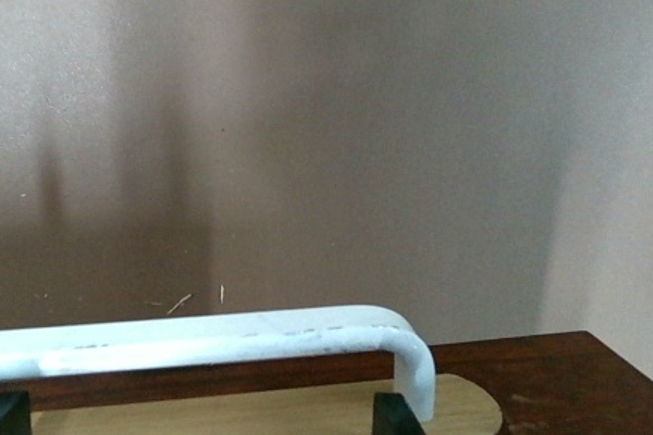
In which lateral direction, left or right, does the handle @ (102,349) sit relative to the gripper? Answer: Left.
